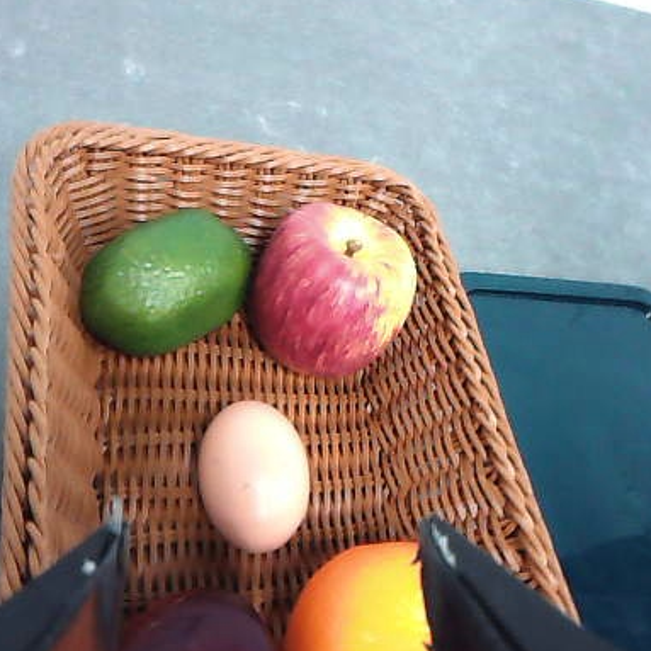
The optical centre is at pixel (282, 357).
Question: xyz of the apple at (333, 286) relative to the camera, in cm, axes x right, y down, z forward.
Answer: (2.1, -2.9, 31.7)

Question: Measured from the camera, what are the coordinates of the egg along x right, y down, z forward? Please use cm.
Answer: (-1.1, 4.1, 29.3)

